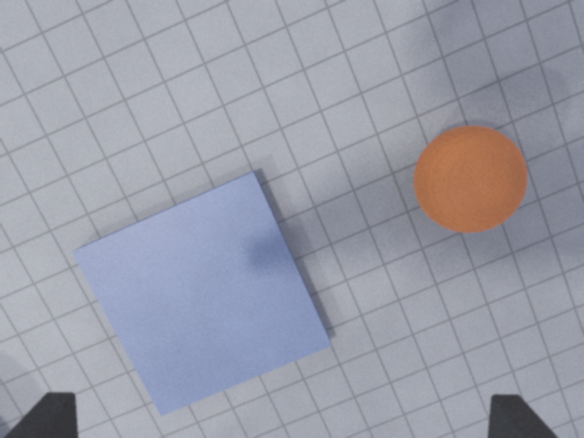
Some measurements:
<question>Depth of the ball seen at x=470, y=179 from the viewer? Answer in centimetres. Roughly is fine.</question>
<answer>I'd estimate 16 centimeters.</answer>
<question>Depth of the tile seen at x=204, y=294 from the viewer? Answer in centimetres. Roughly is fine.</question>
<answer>I'd estimate 20 centimeters.</answer>
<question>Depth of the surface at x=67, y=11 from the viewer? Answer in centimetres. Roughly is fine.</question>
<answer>I'd estimate 18 centimeters.</answer>
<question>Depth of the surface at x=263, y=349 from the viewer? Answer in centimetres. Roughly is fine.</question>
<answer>I'd estimate 20 centimeters.</answer>
